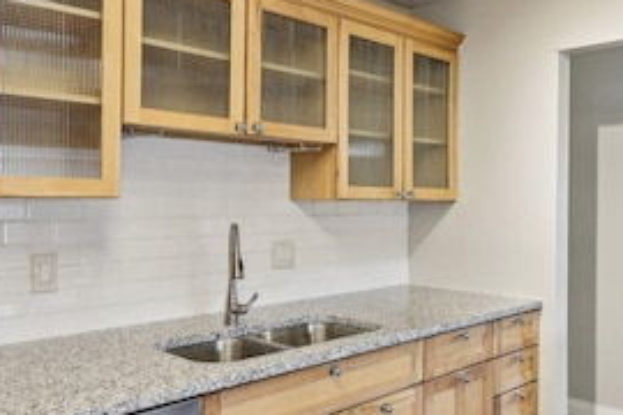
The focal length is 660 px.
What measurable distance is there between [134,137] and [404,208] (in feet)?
5.19

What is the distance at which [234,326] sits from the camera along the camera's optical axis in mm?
2418

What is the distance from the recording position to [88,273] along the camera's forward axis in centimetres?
229

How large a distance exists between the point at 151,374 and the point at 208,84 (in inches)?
39.1

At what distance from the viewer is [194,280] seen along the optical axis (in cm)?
257

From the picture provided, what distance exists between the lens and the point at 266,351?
7.80 ft

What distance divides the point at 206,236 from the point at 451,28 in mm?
1620

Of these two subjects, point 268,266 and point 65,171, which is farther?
point 268,266

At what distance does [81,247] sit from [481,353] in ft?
5.11

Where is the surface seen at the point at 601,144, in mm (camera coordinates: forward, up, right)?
(3720, 367, 1683)

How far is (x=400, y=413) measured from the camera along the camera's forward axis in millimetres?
2288

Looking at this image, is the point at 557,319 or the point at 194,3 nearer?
the point at 194,3

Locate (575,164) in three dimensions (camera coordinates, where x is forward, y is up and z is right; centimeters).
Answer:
(385, 25, 159)

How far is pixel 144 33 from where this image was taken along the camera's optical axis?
2.10 m

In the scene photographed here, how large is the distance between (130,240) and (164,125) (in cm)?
50

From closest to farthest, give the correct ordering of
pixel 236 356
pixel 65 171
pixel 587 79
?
pixel 65 171 < pixel 236 356 < pixel 587 79

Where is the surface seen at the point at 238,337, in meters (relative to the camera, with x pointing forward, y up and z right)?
(2.38, -0.47, -0.25)

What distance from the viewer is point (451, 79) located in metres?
3.21

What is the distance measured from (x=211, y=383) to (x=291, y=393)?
31 centimetres

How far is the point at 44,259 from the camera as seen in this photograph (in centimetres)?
218

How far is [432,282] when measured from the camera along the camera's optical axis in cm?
336

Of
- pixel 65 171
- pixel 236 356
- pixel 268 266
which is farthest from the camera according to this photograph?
pixel 268 266

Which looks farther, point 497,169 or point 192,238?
point 497,169
